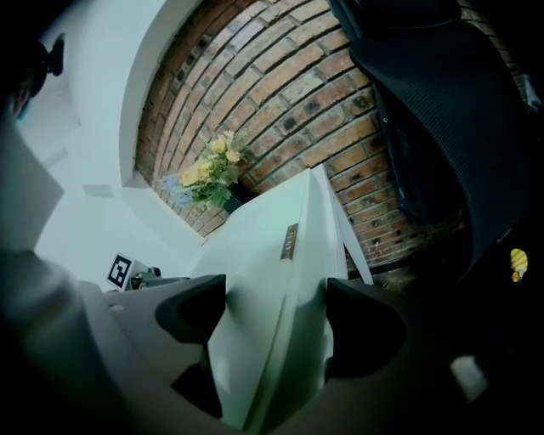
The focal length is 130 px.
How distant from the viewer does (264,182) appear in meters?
0.450

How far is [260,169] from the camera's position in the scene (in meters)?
0.423

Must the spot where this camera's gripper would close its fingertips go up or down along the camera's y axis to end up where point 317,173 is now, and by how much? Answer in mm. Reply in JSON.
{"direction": "up", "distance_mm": 165}

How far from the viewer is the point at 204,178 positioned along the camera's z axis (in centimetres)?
29.1

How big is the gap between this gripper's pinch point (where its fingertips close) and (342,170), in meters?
0.376

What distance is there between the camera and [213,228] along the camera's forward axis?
73.0 cm

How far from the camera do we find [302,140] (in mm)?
332

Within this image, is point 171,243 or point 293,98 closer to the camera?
point 293,98

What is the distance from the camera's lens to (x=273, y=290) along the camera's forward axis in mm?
81

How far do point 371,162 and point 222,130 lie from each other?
47.8cm

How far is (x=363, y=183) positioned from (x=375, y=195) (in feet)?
0.227

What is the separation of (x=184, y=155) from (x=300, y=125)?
48.0cm

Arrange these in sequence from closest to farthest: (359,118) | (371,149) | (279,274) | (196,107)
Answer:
(279,274) → (359,118) → (371,149) → (196,107)

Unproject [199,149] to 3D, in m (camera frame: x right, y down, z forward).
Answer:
(-0.290, -0.256, 0.424)

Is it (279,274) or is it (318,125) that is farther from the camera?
(318,125)

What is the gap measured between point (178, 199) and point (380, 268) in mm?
997

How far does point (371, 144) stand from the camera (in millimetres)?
280

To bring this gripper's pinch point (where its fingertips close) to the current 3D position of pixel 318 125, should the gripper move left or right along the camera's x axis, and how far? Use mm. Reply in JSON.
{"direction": "right", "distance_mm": 125}

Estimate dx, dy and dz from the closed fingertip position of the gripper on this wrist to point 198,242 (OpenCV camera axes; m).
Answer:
(-0.529, 0.141, 0.715)

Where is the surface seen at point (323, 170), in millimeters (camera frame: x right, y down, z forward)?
(130, -118, 317)

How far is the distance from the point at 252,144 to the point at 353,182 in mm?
339

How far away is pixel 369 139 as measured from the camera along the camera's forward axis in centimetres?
27.3

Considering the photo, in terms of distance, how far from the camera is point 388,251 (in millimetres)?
505

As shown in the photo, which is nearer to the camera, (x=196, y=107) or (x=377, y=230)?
(x=196, y=107)

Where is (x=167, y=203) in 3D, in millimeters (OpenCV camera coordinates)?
(-726, -79, 719)

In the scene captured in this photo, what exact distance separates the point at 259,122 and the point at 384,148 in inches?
14.41

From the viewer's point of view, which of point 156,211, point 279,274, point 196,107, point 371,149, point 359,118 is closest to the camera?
point 279,274
